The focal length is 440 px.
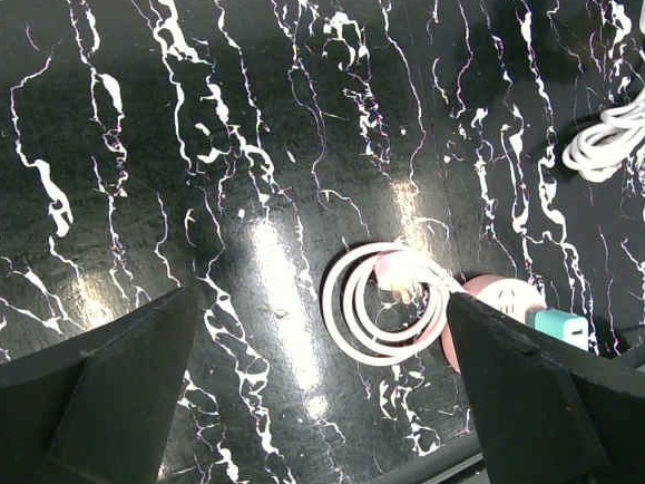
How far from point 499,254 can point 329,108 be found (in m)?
0.211

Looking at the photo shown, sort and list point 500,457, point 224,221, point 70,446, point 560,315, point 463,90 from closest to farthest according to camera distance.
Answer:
point 70,446, point 500,457, point 224,221, point 560,315, point 463,90

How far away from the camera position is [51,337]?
29.7 centimetres

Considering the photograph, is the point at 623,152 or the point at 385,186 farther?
the point at 623,152

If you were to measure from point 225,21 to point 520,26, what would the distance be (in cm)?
27.6

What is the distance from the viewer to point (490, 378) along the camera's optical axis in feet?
0.369

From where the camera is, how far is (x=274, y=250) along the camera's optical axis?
343 mm

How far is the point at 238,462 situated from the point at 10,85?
31.3 centimetres

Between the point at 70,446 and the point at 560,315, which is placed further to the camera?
the point at 560,315

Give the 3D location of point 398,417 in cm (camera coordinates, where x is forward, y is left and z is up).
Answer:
(38.4, -6.8, -15.7)

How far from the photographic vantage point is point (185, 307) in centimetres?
13.6

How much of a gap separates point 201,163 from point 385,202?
15.4cm

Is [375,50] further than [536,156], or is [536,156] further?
[536,156]

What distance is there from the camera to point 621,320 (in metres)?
0.467

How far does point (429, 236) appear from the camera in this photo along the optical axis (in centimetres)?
38.6

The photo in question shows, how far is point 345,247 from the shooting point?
14.22 inches

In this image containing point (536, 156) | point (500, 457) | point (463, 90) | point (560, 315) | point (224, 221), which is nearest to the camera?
point (500, 457)

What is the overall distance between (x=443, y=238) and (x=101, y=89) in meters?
0.295

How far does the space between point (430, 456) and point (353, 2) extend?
1.335ft

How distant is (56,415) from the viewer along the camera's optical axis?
2.81 inches

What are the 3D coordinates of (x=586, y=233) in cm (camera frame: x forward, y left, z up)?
(44.4, -27.5, 0.9)

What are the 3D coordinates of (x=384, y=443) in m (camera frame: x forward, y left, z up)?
(0.382, -0.056, -0.179)

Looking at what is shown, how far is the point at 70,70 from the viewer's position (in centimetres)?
29.4
